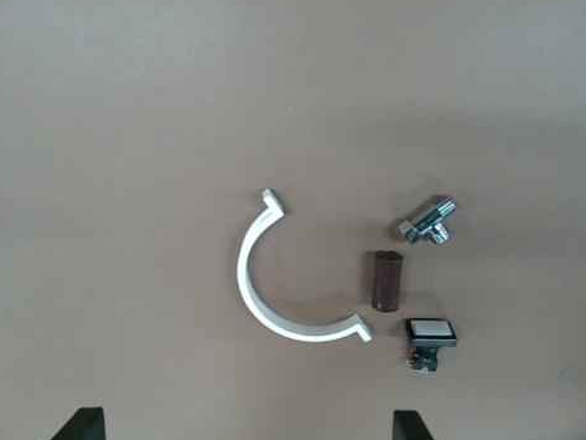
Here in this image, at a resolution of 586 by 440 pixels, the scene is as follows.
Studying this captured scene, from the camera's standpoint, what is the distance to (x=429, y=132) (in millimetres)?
491

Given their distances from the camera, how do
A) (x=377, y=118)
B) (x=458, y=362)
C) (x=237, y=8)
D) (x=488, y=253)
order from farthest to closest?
(x=458, y=362), (x=488, y=253), (x=377, y=118), (x=237, y=8)

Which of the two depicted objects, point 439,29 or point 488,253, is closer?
point 439,29

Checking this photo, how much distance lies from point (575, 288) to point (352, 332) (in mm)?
250

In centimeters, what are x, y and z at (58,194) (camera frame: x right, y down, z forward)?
(-24.7, -2.7, 50.7)

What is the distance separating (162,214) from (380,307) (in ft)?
0.826

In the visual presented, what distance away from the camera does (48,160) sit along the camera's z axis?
49.7cm

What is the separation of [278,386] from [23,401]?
32.2cm

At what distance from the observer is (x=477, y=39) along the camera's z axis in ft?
1.529

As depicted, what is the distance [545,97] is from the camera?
0.482m

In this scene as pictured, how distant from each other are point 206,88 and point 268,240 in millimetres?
166

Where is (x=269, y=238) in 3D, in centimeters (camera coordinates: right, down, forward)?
(-2.5, 2.0, 52.2)

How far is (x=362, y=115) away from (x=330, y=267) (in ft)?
0.535

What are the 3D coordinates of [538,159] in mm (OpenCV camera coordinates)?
(247, -61, 499)

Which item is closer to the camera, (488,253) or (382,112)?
(382,112)

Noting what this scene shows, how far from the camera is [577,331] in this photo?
0.557 metres

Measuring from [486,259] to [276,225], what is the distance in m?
0.230

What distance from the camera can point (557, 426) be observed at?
1.957ft

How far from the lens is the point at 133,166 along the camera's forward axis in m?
0.499

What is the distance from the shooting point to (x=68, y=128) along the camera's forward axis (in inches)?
19.20

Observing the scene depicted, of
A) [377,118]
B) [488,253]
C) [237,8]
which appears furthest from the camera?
[488,253]

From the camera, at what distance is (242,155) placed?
497 mm

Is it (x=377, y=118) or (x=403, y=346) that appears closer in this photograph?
(x=377, y=118)
